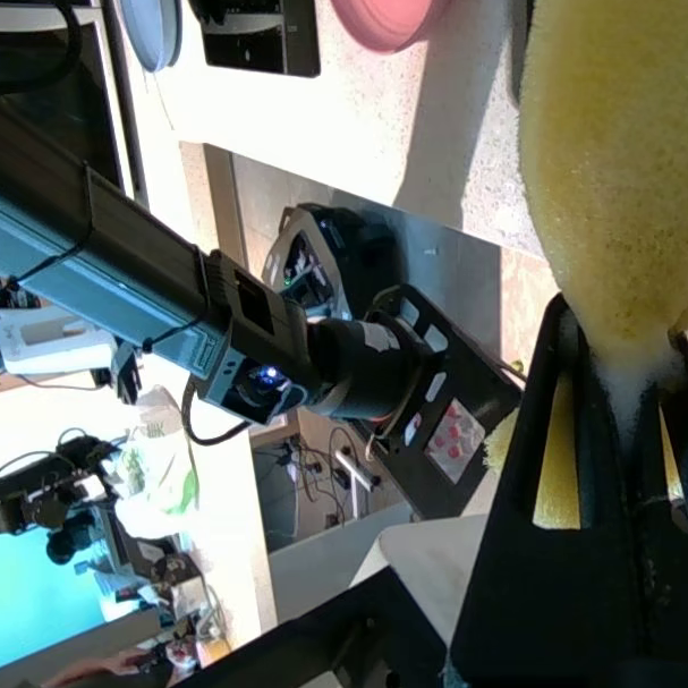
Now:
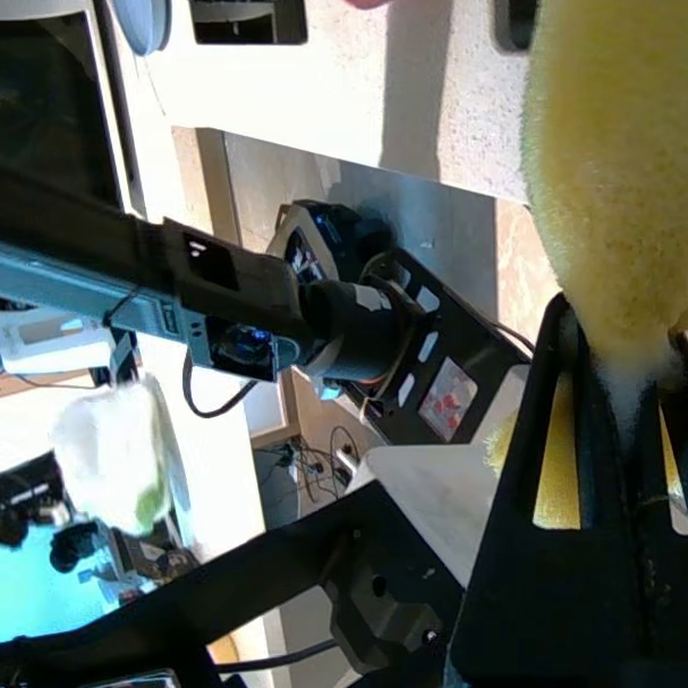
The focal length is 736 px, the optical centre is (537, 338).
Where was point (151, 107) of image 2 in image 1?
[159, 121]
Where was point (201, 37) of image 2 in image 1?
[211, 59]
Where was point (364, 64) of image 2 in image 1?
[378, 103]
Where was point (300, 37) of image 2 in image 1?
[313, 70]
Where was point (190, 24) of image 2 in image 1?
[201, 44]
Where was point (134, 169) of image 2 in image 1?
[140, 178]
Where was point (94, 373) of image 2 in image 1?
[95, 374]
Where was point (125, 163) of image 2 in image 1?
[131, 171]
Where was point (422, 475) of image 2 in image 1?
[434, 558]
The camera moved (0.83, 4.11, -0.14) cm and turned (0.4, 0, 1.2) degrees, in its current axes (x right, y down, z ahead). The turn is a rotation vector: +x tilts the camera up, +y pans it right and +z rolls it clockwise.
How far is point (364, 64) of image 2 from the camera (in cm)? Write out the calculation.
Same point in image 1: (378, 103)
Lens distortion: small
Corrected for the turn = (378, 103) rotated by (-0.4, 0, -1.2) degrees = (374, 112)
Parallax in y = 112 − 64 = 48 px
Pixels from centre = 112 − 338 = -226 px
Depth = (focal length × move down − pixels from centre × move ahead) ÷ parallax = (736 × 4.11 − (-226) × (-0.14)) ÷ 48 = (3024.96 − 31.64) ÷ 48 = 2993.32 ÷ 48 = 62.4 cm
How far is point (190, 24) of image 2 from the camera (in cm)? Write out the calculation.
Same point in image 1: (201, 44)
Lens distortion: small
Corrected for the turn = (201, 44) rotated by (-0.4, 0, -1.2) degrees = (196, 57)
Parallax in y = 57 − 24 = 33 px
Pixels from centre = 57 − 338 = -281 px
Depth = (focal length × move down − pixels from centre × move ahead) ÷ parallax = (736 × 4.11 − (-281) × (-0.14)) ÷ 33 = (3024.96 − 39.34) ÷ 33 = 2985.62 ÷ 33 = 90.5 cm
